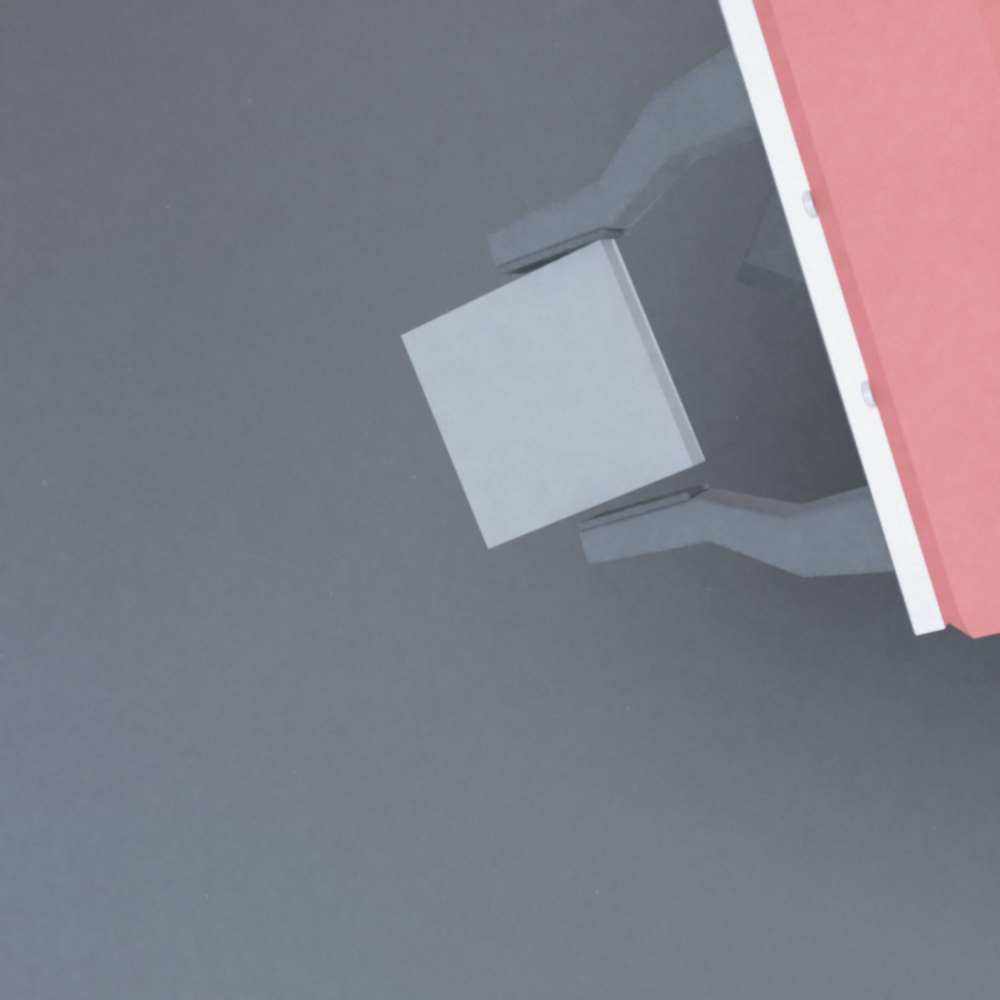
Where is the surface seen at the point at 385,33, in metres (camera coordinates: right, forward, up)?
(-0.096, 1.369, 0.390)

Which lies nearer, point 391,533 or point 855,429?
point 855,429

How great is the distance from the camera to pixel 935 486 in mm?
274

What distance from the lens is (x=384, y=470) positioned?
1298 millimetres

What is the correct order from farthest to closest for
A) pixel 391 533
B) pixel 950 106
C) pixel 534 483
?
pixel 391 533, pixel 534 483, pixel 950 106

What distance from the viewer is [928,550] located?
278mm

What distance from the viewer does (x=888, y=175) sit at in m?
0.270

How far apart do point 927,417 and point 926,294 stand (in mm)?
20

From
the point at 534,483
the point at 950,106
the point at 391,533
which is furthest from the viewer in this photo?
the point at 391,533

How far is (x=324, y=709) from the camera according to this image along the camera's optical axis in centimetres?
126.3

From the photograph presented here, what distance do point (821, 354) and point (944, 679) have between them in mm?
273

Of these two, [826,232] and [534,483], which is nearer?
[826,232]

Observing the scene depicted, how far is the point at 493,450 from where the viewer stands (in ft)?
1.046

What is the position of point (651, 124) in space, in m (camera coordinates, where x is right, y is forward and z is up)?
(0.027, 0.293, 0.067)

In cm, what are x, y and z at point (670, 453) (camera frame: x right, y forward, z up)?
(3.2, 30.5, 0.9)

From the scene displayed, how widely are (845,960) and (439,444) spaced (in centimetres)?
50.0

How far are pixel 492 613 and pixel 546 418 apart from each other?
0.967 metres

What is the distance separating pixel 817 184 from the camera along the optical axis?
0.907ft

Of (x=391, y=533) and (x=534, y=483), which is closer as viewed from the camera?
(x=534, y=483)

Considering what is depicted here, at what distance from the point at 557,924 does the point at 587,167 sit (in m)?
0.604

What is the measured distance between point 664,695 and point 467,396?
0.966 m

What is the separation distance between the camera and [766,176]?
4.393 feet

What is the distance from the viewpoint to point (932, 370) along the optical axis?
27.2cm
